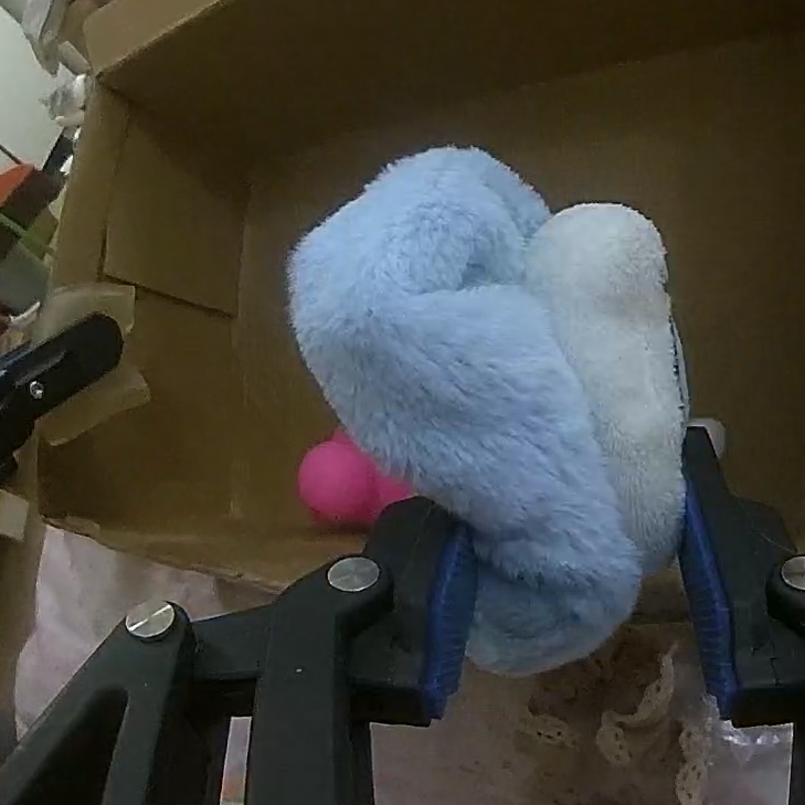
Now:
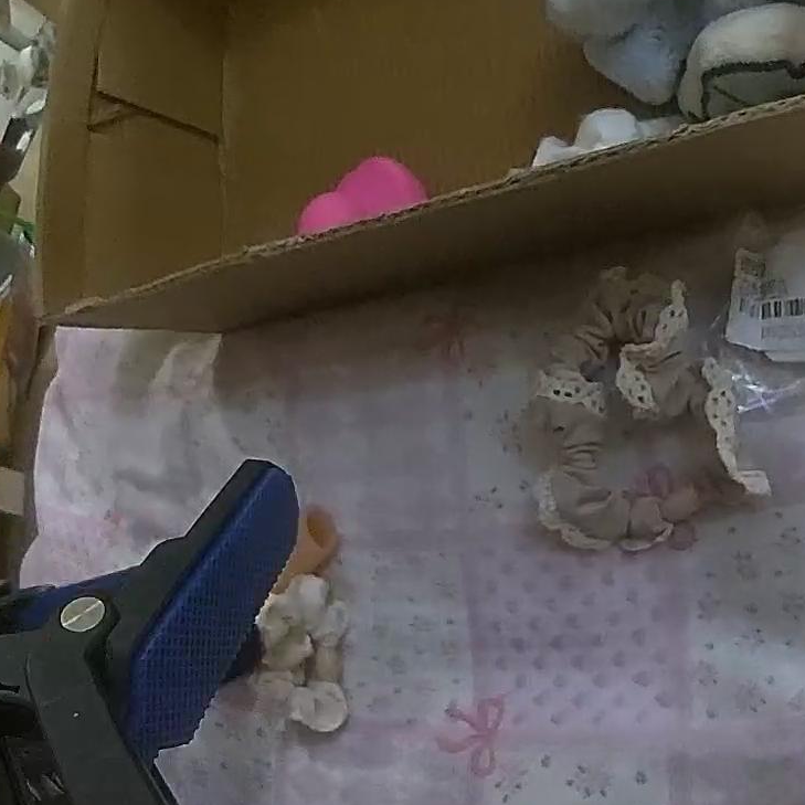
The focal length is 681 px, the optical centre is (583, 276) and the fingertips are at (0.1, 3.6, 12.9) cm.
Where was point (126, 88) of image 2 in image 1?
[133, 268]
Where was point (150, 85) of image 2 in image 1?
[161, 261]
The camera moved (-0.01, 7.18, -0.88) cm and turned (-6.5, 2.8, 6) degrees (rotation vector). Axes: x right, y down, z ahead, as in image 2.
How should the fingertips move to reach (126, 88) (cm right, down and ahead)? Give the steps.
Same point in image 1: (133, 268)
Lens distortion: too large to triangulate
Depth: about 23.9 cm
Right of the camera: about -19.9 cm
Down from the camera: about -8.2 cm
From the fingertips = (right, down, depth) - fingertips = (-19.9, -8.2, 23.9) - (0.1, 3.6, 12.9) = (-20.0, -11.8, 11.0) cm
Between the fingers? no
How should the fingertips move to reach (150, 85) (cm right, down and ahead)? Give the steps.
Same point in image 1: (161, 261)
Lens distortion: too large to triangulate
Depth: about 25.3 cm
Right of the camera: about -19.5 cm
Down from the camera: about -8.6 cm
From the fingertips = (right, down, depth) - fingertips = (-19.5, -8.6, 25.3) - (0.1, 3.6, 12.9) = (-19.6, -12.2, 12.4) cm
Between the fingers? no
